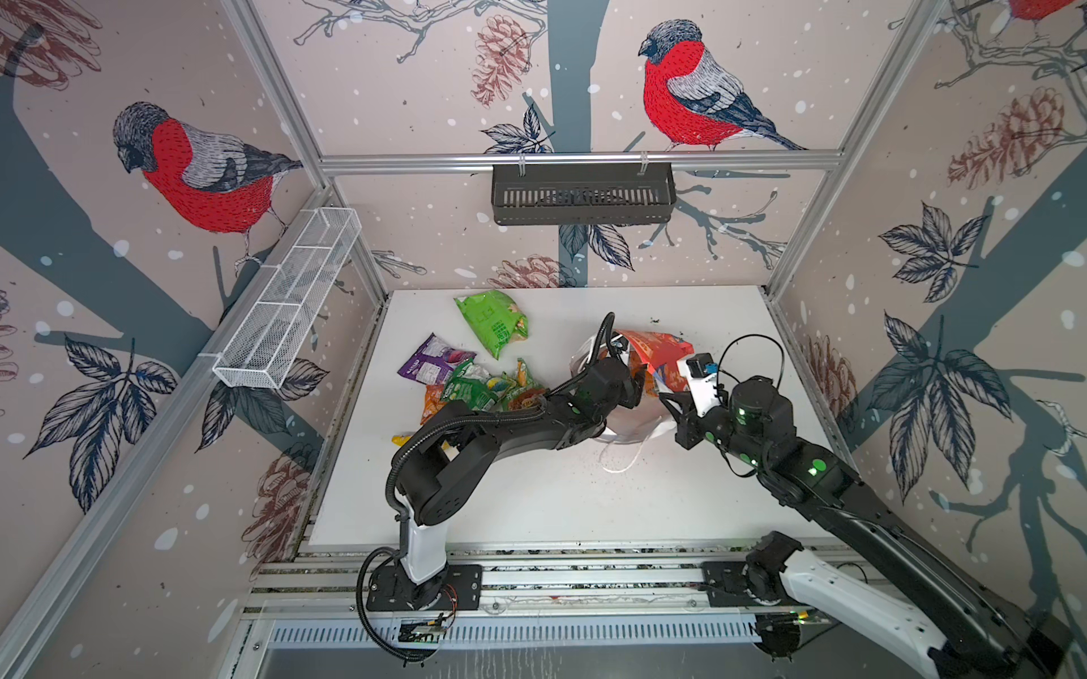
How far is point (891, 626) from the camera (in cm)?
50.4
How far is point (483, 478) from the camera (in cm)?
50.6
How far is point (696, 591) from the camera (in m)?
0.736
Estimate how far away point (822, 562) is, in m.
0.612
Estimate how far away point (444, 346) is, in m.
1.057
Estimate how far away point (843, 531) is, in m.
0.479
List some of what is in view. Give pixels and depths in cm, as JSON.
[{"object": "bright green chips bag", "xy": [499, 321], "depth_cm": 106.4}]
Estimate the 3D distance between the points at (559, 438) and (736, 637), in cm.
47.5
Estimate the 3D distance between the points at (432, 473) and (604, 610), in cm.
46.5
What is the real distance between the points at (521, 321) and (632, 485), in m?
0.487
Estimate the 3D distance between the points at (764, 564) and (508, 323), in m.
0.727
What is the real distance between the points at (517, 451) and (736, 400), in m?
0.302
